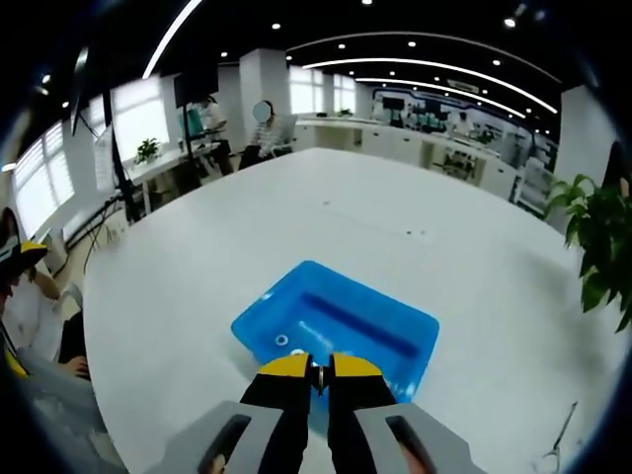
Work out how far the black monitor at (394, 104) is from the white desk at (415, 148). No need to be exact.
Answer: 3176 millimeters.
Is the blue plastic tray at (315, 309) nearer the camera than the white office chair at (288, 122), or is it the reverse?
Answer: The blue plastic tray.
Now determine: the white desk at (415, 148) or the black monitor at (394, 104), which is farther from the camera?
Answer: The black monitor.
